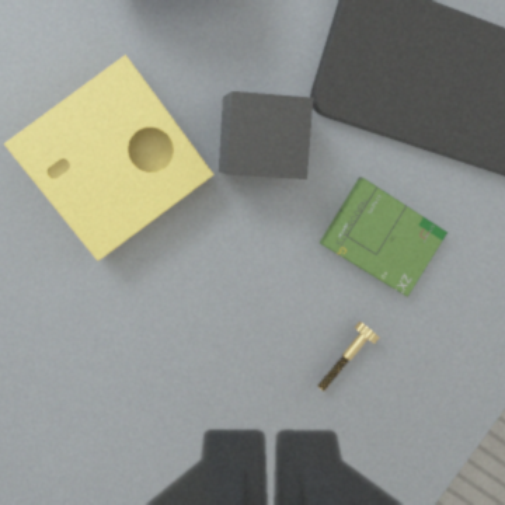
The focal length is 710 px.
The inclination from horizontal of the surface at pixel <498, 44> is 0 deg.
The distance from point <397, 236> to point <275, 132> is 0.097 meters.
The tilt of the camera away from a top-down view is 12 deg.
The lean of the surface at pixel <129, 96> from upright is 90 deg.
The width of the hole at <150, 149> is 0.022 meters.
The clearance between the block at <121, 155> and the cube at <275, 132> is 0.005 meters.
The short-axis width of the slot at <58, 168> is 0.006 meters.
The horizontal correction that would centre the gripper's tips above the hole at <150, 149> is 0.039 meters.
